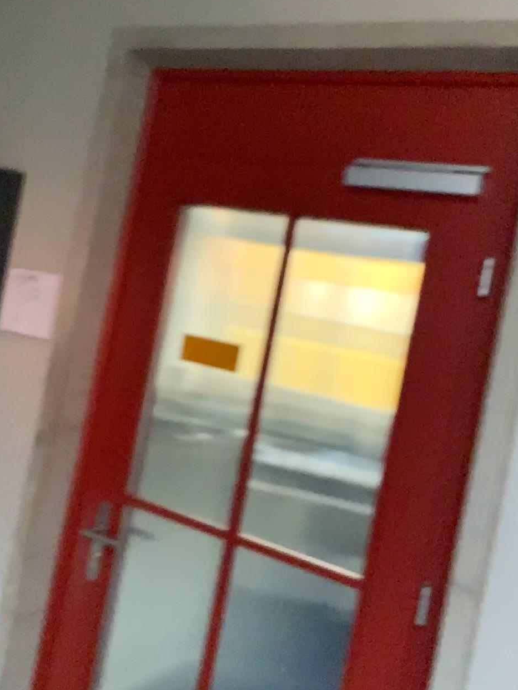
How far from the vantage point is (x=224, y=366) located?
2.63m

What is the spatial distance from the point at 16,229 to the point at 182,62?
761 mm

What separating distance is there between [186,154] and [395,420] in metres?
1.01

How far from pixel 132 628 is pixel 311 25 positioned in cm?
175

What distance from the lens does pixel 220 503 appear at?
2465mm

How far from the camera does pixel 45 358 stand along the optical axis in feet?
8.84

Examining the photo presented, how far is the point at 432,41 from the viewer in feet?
7.02

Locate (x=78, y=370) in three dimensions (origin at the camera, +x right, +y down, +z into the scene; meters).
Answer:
(-0.54, 0.08, 2.65)

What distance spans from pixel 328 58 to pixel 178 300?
864 millimetres

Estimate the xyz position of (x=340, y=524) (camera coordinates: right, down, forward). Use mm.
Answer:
(200, 442, 2242)

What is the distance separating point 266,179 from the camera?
245 cm

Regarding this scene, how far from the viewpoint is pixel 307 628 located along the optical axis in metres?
2.28

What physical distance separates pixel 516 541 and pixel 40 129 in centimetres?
186

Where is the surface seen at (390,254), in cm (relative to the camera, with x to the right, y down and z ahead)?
(33, -23, 223)

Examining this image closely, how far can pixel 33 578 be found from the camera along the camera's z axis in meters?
2.66

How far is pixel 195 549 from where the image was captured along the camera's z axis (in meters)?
2.48

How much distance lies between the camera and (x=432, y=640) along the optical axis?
2.11 m

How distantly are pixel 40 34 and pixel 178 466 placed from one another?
4.79 feet
